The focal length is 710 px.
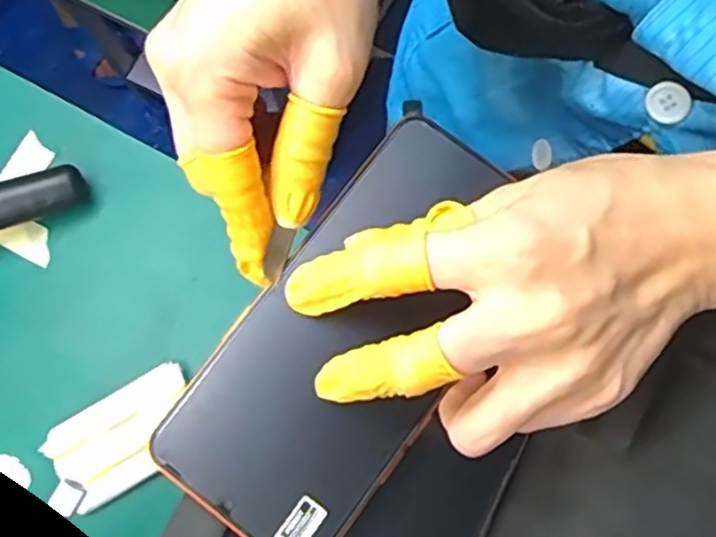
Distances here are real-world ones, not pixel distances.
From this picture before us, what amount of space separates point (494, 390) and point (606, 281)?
1.94 inches

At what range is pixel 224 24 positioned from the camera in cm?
21.7

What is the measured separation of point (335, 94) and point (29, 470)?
32.9cm

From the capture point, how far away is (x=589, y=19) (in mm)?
303

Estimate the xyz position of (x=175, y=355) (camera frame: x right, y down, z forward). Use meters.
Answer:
(-0.115, 0.055, 0.445)

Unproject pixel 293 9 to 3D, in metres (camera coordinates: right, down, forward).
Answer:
(-0.020, -0.080, 0.219)

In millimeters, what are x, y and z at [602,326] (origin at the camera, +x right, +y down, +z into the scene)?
(75, 18, 217)

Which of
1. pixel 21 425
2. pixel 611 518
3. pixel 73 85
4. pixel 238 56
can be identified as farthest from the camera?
pixel 73 85

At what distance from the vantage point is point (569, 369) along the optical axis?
21.9 centimetres

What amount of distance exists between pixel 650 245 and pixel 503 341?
0.056 metres

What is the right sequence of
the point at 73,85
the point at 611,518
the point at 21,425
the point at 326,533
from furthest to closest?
the point at 73,85
the point at 21,425
the point at 611,518
the point at 326,533

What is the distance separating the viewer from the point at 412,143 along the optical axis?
0.272 metres

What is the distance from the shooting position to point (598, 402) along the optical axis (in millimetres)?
231

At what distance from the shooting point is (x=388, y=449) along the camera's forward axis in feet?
0.822

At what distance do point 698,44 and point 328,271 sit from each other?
156 millimetres

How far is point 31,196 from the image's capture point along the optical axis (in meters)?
0.438

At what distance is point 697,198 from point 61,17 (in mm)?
1124

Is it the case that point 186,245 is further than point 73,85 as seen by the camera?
No

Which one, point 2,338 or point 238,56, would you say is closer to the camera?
point 238,56

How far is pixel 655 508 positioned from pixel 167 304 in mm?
305

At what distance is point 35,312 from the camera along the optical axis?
456mm

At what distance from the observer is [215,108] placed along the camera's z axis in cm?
22.3

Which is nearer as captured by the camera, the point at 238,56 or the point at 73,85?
the point at 238,56
